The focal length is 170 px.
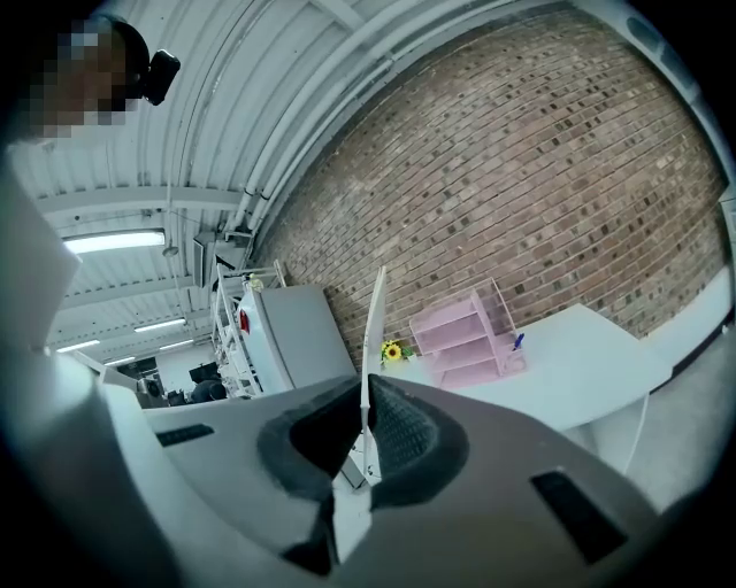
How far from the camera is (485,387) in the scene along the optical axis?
0.44 metres

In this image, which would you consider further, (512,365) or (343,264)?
(343,264)

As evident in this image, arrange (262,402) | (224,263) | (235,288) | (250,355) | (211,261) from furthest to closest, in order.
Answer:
(211,261) → (224,263) → (235,288) → (250,355) → (262,402)

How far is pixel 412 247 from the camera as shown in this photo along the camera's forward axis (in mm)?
939

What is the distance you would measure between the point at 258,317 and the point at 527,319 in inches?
54.92

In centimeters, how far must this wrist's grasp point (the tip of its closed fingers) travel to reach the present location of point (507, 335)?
87.1

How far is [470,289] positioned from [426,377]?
1.553ft

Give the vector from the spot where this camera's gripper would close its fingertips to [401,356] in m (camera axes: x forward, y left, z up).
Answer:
(0.874, -0.215, -0.340)

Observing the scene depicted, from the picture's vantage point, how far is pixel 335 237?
1.27 meters

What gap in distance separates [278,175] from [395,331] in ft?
5.12

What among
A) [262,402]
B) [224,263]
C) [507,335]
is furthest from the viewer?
[224,263]

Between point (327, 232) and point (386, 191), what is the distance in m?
0.57

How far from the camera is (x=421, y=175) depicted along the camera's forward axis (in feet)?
2.73

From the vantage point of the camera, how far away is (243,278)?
3.778ft

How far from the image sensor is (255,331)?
3.079 ft

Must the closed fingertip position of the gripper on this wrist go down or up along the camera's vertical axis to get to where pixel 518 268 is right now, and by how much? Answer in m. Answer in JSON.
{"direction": "up", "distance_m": 0.155}

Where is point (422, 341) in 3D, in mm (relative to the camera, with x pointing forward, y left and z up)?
(575, -194, -179)

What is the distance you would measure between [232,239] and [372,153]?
190.4 cm

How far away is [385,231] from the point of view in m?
1.02

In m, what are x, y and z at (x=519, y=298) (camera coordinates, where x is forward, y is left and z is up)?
(0.656, -0.709, -0.035)

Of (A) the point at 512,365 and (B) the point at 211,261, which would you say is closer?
(A) the point at 512,365

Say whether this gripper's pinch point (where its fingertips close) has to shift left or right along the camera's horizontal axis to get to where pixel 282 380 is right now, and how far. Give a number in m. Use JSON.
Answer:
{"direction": "left", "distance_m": 0.463}

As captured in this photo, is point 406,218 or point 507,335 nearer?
point 507,335

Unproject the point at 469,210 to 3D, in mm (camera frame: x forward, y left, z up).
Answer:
(732, -502, 390)

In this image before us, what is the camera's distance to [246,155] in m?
1.22

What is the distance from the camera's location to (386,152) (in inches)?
36.22

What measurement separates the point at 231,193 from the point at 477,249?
2.29 metres
